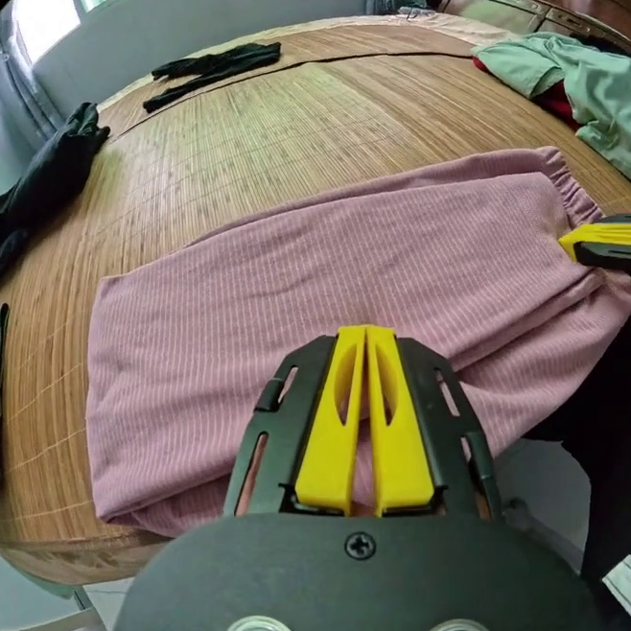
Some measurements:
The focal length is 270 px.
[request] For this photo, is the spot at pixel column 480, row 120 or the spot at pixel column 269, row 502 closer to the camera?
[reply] The spot at pixel column 269, row 502
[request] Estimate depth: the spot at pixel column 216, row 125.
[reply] Approximately 42.3 cm
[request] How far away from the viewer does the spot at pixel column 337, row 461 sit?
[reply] Approximately 6.6 cm
